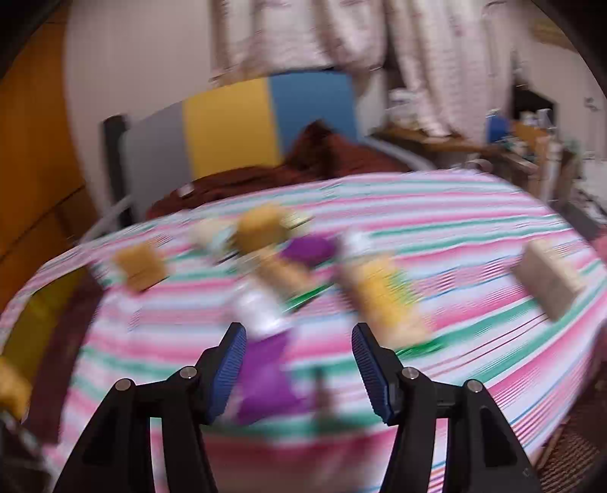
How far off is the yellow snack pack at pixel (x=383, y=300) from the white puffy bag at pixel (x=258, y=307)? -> 10.1 cm.
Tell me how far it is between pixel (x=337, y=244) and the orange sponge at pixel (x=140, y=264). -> 24.4 cm.
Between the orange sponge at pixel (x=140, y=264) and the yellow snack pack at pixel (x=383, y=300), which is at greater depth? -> The orange sponge.
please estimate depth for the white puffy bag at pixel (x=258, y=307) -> 18.1 cm.
